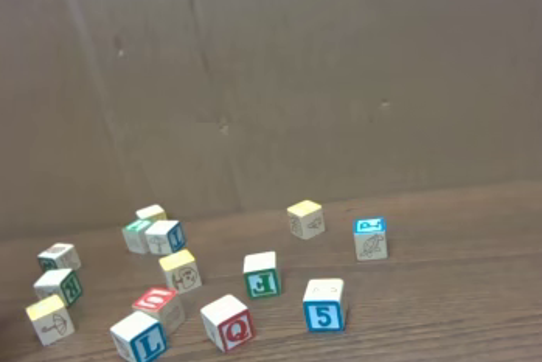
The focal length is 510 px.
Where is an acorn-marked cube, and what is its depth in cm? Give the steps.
Location: (225, 316)
Edge pixels: (216, 300), (239, 346)
Span in pixels = √((239 − 216)² + (346 − 300)²) = 51 px
Physical span ≈ 4.1 cm
Distance from the camera = focal length × physical span ÷ span in pixels = 510 × 4.1 ÷ 51 = 41.0 cm
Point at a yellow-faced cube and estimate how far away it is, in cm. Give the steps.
Location: (306, 215)
Edge pixels: (302, 201), (310, 237)
Span in pixels = √((310 − 302)² + (237 − 201)²) = 37 px
Physical span ≈ 4.1 cm
Distance from the camera = focal length × physical span ÷ span in pixels = 510 × 4.1 ÷ 37 = 56.5 cm
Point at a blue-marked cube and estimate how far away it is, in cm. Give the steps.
Location: (326, 306)
Edge pixels: (323, 280), (327, 330)
Span in pixels = √((327 − 323)² + (330 − 280)²) = 50 px
Physical span ≈ 3.9 cm
Distance from the camera = focal length × physical span ÷ span in pixels = 510 × 3.9 ÷ 50 = 39.8 cm
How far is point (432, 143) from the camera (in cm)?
58.5
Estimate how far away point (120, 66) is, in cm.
59.1
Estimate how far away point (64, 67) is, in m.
0.602
